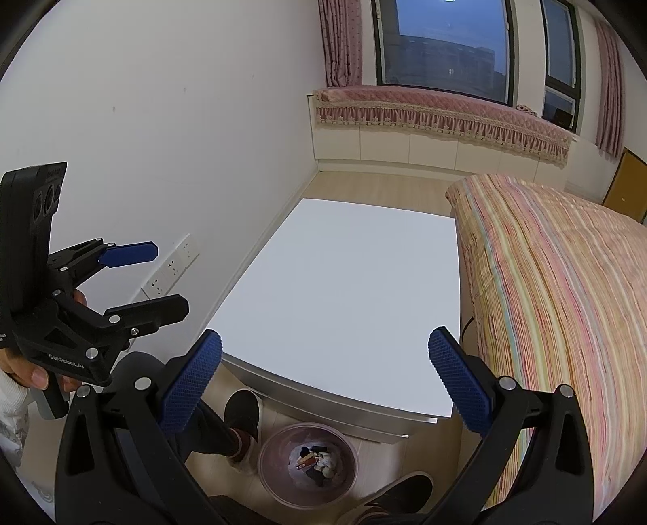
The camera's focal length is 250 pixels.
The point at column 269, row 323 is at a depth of 13.0 in.
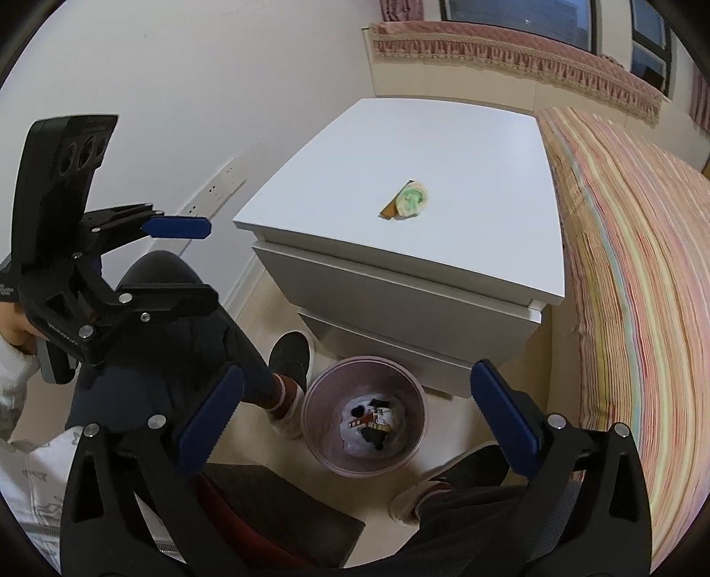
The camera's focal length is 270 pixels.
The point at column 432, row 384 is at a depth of 20.0 in.
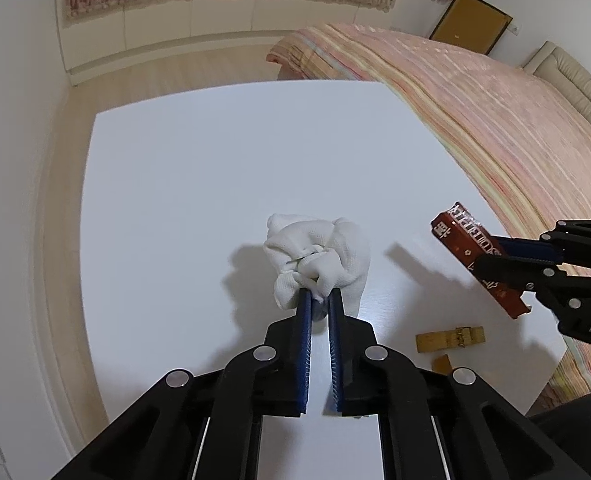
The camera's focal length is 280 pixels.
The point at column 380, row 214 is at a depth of 8.0 in.
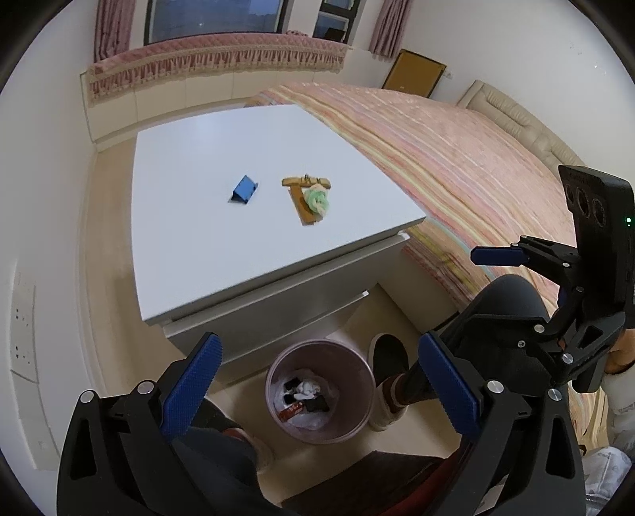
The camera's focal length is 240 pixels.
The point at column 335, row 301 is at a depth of 15.4 in.
